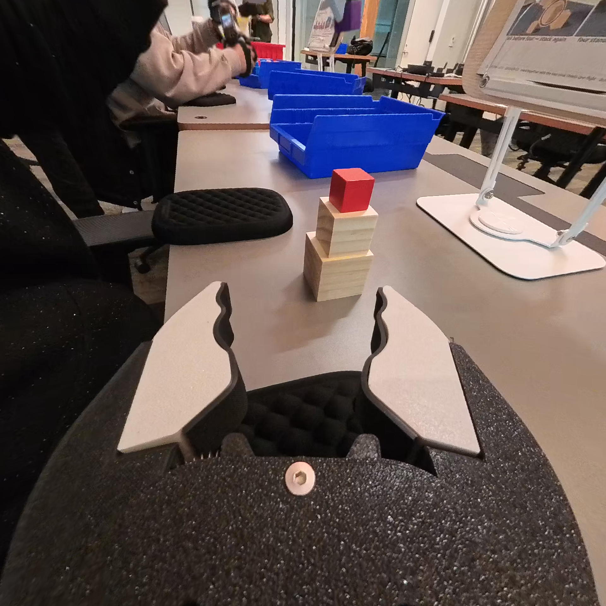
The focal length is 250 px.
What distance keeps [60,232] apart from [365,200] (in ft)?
0.97

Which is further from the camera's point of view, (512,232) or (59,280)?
(512,232)

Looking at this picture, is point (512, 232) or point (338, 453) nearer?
point (338, 453)

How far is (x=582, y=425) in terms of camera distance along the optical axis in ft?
0.60

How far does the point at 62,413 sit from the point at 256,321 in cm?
15.3

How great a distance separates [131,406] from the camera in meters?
0.07

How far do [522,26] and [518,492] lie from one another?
0.49 meters

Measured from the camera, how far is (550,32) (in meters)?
0.28

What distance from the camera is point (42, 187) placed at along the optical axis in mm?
247

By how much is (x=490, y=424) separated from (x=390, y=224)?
0.36 metres

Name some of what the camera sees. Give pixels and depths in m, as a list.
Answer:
- smaller wooden cube [347,230]: 0.211 m
- red cube [351,189]: 0.195 m
- black armrest [222,214]: 0.335 m

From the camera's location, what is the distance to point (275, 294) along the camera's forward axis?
0.860 feet

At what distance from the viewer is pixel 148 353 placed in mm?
82

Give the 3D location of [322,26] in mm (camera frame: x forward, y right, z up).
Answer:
(1085, 81, 1179)

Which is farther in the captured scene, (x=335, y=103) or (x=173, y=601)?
(x=335, y=103)

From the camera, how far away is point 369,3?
3.79 meters

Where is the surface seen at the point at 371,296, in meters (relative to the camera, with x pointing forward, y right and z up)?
(0.269, 0.073, 0.007)

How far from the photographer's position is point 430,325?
0.10 meters
